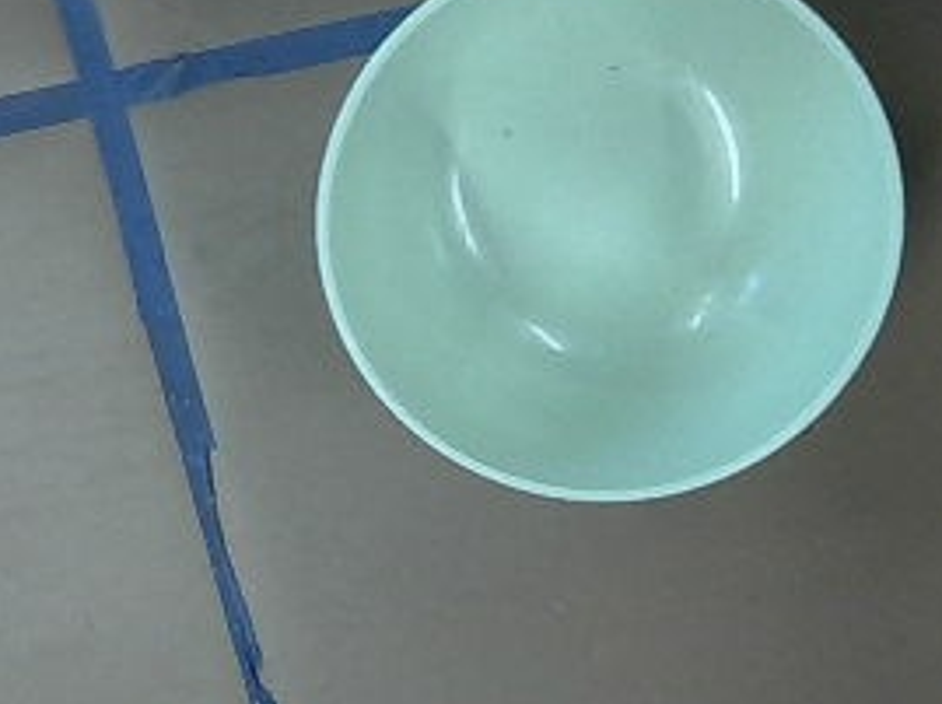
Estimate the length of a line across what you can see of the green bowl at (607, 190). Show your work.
Physical size ≈ 13.6 cm
Edges: (316, 218), (901, 218)
Apparent size = 901 - 316 = 585 px
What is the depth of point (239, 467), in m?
0.450
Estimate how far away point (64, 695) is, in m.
0.465
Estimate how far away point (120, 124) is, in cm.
42.6
